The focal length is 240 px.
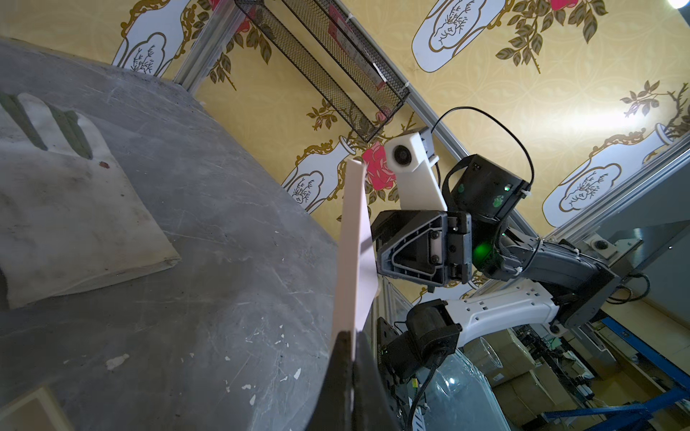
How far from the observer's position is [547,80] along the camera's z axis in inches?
23.98

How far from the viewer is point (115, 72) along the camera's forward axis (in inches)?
17.63

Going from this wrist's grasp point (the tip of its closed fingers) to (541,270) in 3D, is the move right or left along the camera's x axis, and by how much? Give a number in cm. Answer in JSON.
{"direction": "right", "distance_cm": 28.1}

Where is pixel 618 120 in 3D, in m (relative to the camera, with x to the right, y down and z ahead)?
(0.693, -0.210, 0.613)

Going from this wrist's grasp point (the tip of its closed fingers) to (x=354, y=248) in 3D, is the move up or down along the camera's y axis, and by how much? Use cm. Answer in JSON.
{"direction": "up", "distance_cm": 3.6}

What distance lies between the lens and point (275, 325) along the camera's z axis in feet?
1.106

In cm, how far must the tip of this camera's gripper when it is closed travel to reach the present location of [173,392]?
21.5

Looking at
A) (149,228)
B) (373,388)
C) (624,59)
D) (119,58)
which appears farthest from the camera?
(624,59)

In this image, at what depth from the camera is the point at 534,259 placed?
0.320m

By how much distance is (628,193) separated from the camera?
622mm

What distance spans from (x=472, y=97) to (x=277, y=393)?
0.722m

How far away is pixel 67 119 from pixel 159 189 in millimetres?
119

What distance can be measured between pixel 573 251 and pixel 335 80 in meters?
0.574

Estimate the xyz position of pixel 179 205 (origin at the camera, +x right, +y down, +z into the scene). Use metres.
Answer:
(-0.246, -0.004, 0.353)

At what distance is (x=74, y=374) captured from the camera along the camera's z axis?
177mm

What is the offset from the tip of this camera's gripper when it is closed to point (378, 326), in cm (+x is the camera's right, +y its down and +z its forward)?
(7.1, 19.4, 43.7)

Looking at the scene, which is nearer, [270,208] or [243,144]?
[270,208]

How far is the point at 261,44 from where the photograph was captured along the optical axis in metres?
0.648

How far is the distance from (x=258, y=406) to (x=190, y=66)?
74.1cm

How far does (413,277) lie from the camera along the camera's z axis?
0.209 metres

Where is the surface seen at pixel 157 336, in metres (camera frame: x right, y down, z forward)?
(-0.181, 0.114, 0.229)

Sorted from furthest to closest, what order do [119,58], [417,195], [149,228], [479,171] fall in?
1. [119,58]
2. [149,228]
3. [479,171]
4. [417,195]

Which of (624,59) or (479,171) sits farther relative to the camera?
(624,59)

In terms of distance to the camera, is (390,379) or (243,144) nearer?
(390,379)

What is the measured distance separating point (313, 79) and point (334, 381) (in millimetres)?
627

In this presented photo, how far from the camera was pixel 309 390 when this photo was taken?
0.310 meters

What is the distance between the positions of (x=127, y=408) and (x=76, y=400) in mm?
32
